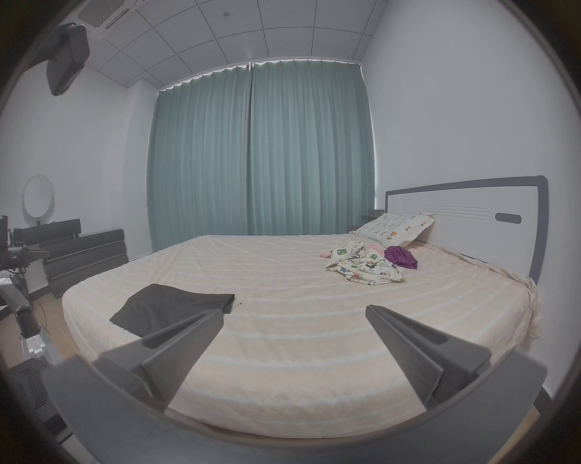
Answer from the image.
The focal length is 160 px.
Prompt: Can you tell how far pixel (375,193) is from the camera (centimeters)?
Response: 178.2 cm

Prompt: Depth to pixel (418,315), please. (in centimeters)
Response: 31.8 cm

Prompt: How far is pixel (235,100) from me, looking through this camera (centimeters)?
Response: 166.9 cm

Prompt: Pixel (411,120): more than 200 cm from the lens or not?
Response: no

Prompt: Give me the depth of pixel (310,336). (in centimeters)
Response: 30.8 cm

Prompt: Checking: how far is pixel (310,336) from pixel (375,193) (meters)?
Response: 1.932 m

